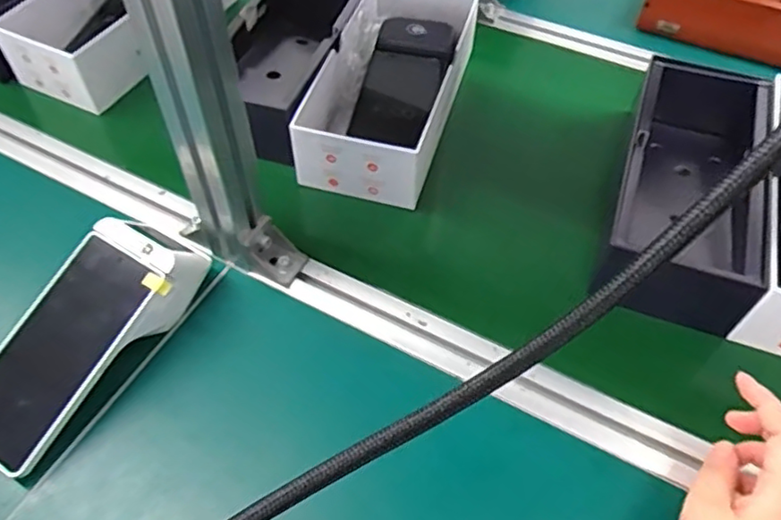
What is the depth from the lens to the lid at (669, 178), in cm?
55.9
